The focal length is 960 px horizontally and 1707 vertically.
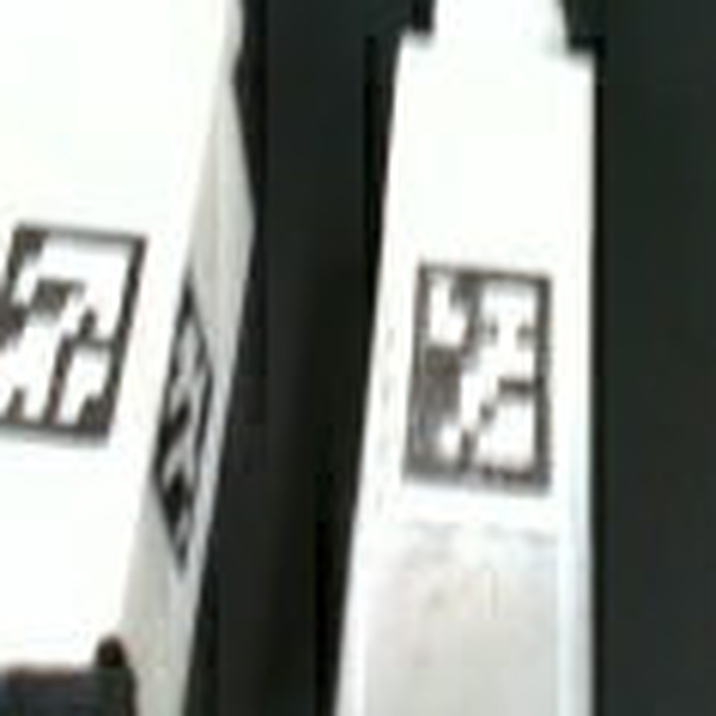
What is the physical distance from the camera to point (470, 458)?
0.121 meters

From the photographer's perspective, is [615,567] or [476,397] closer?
[476,397]

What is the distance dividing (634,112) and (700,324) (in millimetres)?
28

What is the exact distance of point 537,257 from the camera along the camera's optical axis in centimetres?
12.9

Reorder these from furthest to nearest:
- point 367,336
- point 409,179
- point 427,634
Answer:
1. point 367,336
2. point 409,179
3. point 427,634

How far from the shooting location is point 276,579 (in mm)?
153

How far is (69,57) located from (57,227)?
17mm

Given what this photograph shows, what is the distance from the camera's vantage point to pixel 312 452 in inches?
6.24

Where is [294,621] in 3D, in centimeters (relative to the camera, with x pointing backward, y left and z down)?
(-15.1, 0.9, 2.2)

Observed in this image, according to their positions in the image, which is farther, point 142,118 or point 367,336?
point 367,336

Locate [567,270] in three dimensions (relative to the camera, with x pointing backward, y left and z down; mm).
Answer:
(-128, -28, -7)

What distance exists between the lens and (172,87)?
0.473ft

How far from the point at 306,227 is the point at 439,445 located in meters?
0.056

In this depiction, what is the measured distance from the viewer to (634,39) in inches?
7.00

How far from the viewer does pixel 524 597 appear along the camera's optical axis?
115mm

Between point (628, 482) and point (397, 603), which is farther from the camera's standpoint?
point (628, 482)

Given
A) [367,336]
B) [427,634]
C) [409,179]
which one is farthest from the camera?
[367,336]

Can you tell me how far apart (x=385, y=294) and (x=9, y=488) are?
0.049 meters

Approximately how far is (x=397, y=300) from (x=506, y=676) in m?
0.033

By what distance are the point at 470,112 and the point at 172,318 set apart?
4.5 cm

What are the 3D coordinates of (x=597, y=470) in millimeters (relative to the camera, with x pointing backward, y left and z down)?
(-153, -39, 10)

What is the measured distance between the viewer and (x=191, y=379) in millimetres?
144

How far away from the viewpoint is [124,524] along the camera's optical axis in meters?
0.125
